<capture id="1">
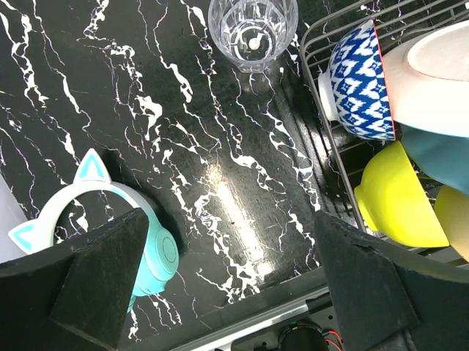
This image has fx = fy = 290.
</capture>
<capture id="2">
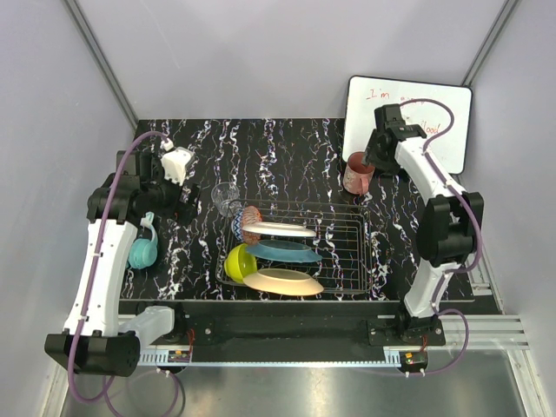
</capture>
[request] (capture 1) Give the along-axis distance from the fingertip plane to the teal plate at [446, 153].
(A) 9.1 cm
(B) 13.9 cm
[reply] A
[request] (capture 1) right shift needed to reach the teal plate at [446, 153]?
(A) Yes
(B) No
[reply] A
